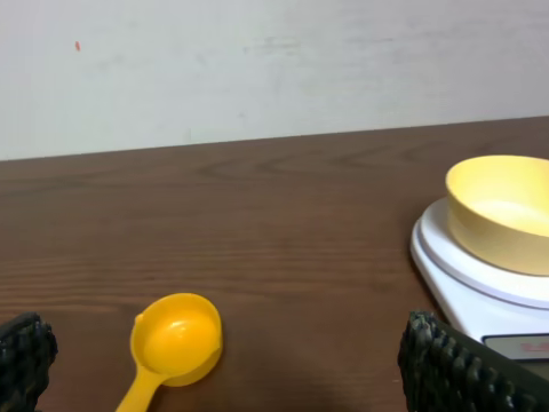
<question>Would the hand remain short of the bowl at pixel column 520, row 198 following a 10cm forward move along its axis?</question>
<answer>yes</answer>
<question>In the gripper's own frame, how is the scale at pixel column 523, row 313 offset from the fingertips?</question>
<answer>right: 20.6cm; down: 10.9cm; forward: 12.9cm</answer>
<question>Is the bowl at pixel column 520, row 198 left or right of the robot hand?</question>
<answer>right</answer>
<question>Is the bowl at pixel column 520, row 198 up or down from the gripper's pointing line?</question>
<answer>down</answer>
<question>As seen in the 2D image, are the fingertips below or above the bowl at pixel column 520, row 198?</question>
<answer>below</answer>
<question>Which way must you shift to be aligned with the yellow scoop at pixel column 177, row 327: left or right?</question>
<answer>left</answer>
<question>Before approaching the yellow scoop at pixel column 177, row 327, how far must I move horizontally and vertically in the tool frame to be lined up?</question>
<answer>left: 4.1cm; down: 14.1cm</answer>
